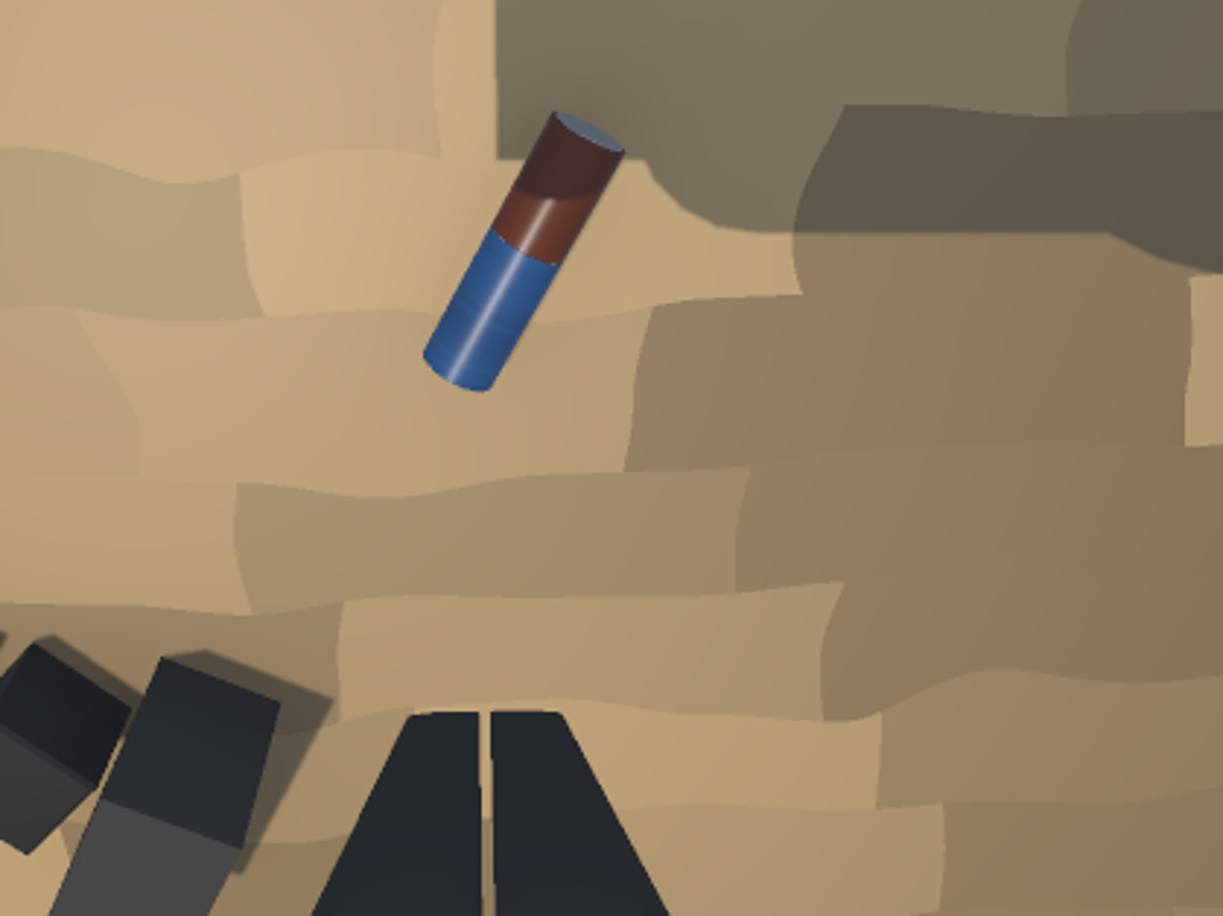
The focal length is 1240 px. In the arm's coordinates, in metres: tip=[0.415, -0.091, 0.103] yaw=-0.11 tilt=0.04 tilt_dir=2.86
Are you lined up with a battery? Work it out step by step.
Battery: at (523, 252)
Where the gripper would land: (499, 339)
Error right in the picture ≈ 0.004 m
Error up in the picture ≈ 0.017 m
Picture right, in the arm's axes = (cos(yaw), sin(yaw)) = (cos(-0.11), sin(-0.11)) = (0.994, -0.110)
Picture up, in the arm's axes = (-sin(yaw), cos(yaw)) = (0.110, 0.994)
Move = error right · picture right + error up · picture up = 0.004 · (0.994, -0.110) + 0.017 · (0.110, 0.994) = (0.006, 0.016) m
Goal = tip + move = (0.415, -0.091) + (0.006, 0.016) = (0.421, -0.075) m
Distance to move = √(0.006² + 0.016²) = 0.017 m
Lined up (within 0.02 m)? 0.017 < 0.02, so yes
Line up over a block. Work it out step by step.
Block: at (170, 806)
Where the gripper would land: (499, 339)
Error right in the picture ≈ -0.062 m
Error up in the picture ≈ -0.085 m
Picture right, in the arm's axes = (cos(yaw), sin(yaw)) = (cos(-0.11), sin(-0.11)) = (0.994, -0.110)
Picture up, in the arm's axes = (-sin(yaw), cos(yaw)) = (0.110, 0.994)
Move = error right · picture right + error up · picture up = -0.062 · (0.994, -0.110) + (-0.085) · (0.110, 0.994) = (-0.071, -0.078) m
Goal = tip + move = (0.415, -0.091) + (-0.071, -0.078) = (0.344, -0.169) m
Distance to move = √((-0.071)² + (-0.078)²) = 0.105 m
Lined up to begin with (within 0.02 m)? 0.105 ≥ 0.02, so no
